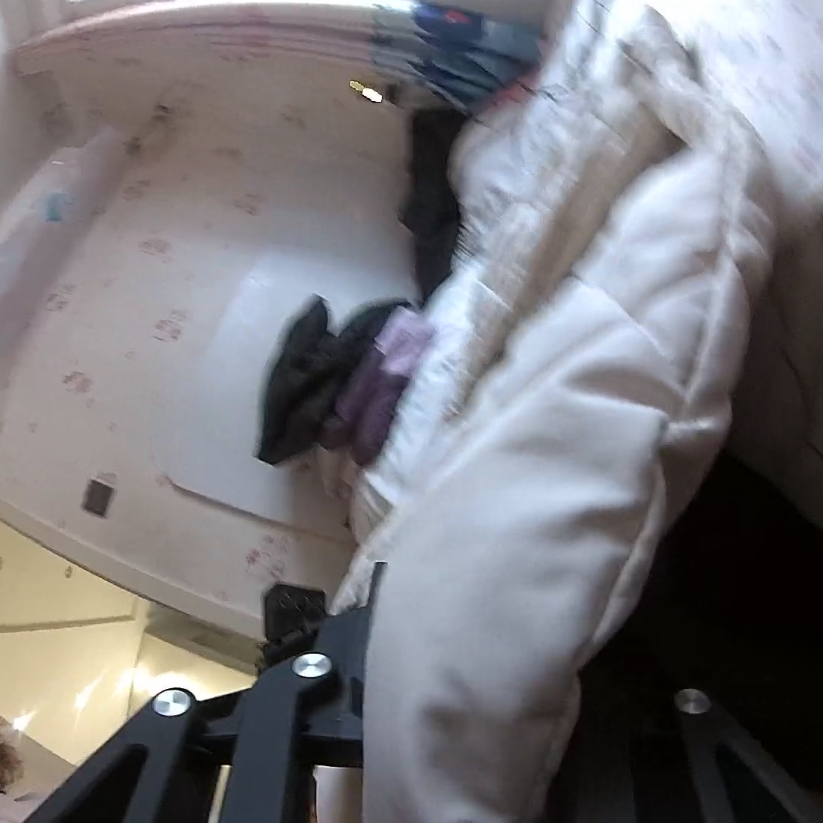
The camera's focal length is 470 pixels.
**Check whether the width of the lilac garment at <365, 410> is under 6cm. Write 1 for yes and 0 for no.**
0

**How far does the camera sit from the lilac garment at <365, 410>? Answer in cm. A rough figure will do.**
Approximately 85cm

